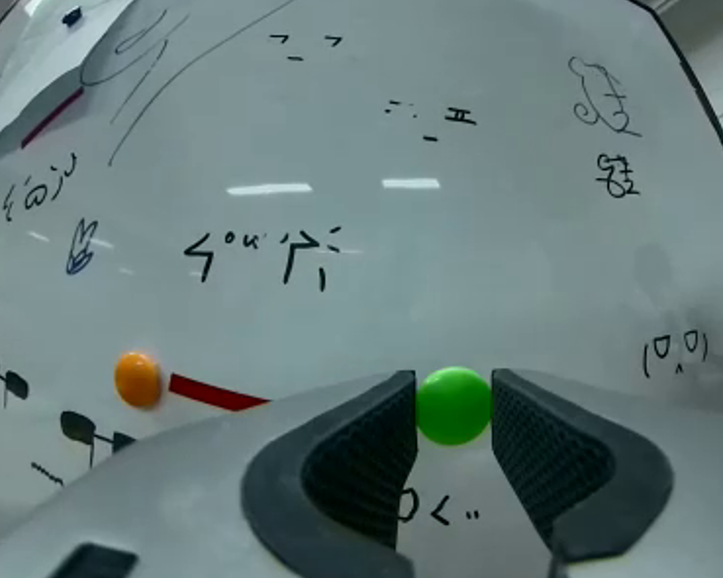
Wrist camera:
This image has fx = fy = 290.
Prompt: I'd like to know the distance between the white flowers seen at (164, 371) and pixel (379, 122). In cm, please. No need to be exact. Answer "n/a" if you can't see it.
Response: n/a

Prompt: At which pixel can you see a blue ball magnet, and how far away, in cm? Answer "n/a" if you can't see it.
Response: n/a

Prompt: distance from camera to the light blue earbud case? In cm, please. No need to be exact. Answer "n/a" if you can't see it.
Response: n/a

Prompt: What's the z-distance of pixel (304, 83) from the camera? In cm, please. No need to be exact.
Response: 19 cm

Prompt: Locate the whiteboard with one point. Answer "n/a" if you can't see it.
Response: (402, 120)

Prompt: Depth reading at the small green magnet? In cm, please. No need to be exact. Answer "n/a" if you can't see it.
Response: 11 cm

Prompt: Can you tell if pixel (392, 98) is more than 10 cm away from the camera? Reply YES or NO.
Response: YES

